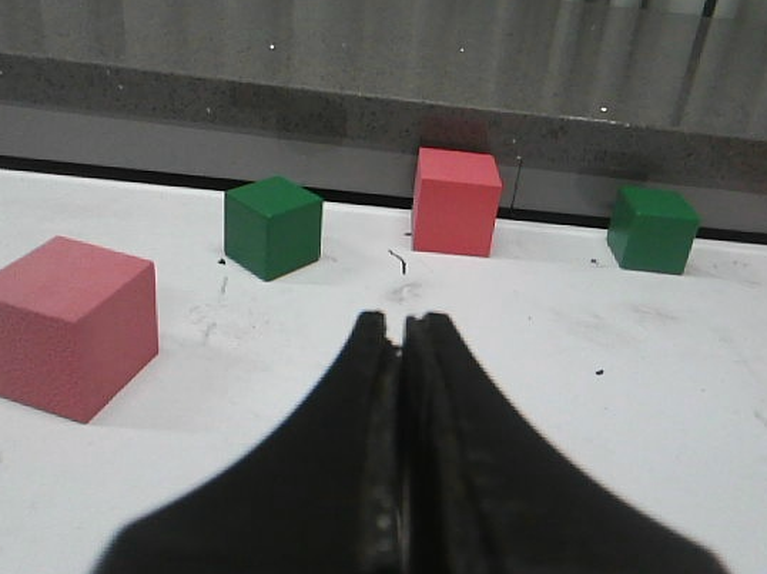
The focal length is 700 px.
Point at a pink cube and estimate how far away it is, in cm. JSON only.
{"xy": [63, 319], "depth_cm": 31.3}
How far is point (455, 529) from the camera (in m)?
0.069
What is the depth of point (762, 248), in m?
0.598
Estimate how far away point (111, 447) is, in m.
0.326
